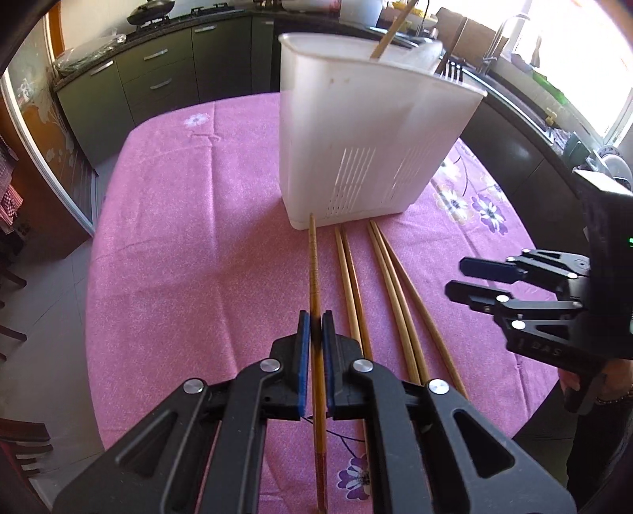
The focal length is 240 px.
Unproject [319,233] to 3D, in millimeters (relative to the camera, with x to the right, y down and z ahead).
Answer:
(5, -23, 225)

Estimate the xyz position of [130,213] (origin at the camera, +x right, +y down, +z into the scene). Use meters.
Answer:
(-0.205, -0.051, 0.211)

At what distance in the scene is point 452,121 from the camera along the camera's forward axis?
0.443ft

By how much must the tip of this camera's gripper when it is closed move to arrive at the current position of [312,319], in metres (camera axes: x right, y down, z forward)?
(-0.001, -0.004, -0.011)

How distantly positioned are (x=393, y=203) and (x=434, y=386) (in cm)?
19.2

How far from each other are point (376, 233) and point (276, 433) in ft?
0.645

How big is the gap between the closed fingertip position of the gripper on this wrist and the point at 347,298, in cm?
7.2

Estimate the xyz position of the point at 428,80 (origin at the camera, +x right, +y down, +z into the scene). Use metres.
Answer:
(0.065, -0.103, 0.100)

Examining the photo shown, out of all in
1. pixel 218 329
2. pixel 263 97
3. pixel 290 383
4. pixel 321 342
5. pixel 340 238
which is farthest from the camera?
pixel 263 97

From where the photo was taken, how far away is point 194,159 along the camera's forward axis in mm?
256

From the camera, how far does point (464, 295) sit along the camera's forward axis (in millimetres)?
157

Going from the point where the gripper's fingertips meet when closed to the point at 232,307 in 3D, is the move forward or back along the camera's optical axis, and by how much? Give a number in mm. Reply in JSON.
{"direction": "forward", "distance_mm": 54}

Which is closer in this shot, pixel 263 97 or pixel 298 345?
pixel 298 345

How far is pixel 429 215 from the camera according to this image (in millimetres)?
257

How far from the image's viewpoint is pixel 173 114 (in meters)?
0.305

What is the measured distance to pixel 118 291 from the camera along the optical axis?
17.2 centimetres

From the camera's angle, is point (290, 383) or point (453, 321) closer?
point (290, 383)

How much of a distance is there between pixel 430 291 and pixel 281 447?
18.7 cm

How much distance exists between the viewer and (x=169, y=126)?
0.288 m

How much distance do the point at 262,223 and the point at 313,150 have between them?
0.104 m

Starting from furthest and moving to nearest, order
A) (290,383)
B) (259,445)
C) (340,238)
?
(340,238)
(290,383)
(259,445)

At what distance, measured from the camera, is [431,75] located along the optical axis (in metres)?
0.097

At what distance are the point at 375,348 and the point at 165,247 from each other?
208 millimetres

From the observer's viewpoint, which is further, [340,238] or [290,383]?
[340,238]

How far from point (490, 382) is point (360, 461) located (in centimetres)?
15.0

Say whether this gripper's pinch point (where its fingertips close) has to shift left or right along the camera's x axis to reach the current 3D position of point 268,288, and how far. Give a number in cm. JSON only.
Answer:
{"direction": "left", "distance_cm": 3.8}

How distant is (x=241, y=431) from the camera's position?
0.163ft
